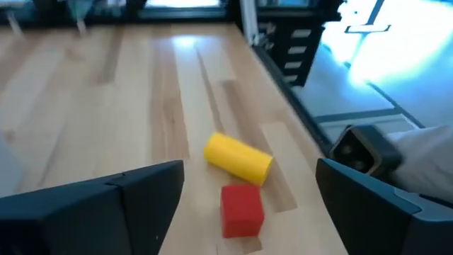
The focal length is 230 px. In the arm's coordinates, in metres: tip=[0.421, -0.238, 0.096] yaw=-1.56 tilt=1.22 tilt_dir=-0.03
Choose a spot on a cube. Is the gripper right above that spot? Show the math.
Cube: pixel (241, 208)
Where the gripper would land: (231, 253)
Gap right in the picture ≈ 0.004 m
Gap up in the picture ≈ 0.019 m
Picture right, in the arm's axes = (cos(yaw), sin(yaw)) = (cos(-1.56), sin(-1.56)) = (0.011, -1.000)
Picture up, in the arm's axes = (-sin(yaw), cos(yaw)) = (1.000, 0.011)
Move = gap right × picture right + gap up × picture up = 0.004 × (0.011, -1.000) + 0.019 × (1.000, 0.011) = (0.019, -0.004) m
Goal = tip + move = (0.421, -0.238) + (0.019, -0.004) = (0.440, -0.242) m
Length of the move = √(0.019² + (-0.004)²) = 0.019 m
Lined up (within 0.02 m)? 0.019 < 0.02, so yes
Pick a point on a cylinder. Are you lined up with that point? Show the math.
Cylinder: pixel (238, 159)
Where the gripper would land: (231, 253)
Gap right in the picture ≈ 0.004 m
Gap up in the picture ≈ 0.068 m
Picture right, in the arm's axes = (cos(yaw), sin(yaw)) = (cos(-1.56), sin(-1.56)) = (0.011, -1.000)
Picture up, in the arm's axes = (-sin(yaw), cos(yaw)) = (1.000, 0.011)
Move = gap right × picture right + gap up × picture up = 0.004 × (0.011, -1.000) + 0.068 × (1.000, 0.011) = (0.068, -0.003) m
Goal = tip + move = (0.421, -0.238) + (0.068, -0.003) = (0.489, -0.241) m
Length of the move = √(0.068² + (-0.003)²) = 0.068 m
Lined up (within 0.02 m)? 0.068 ≥ 0.02, so no
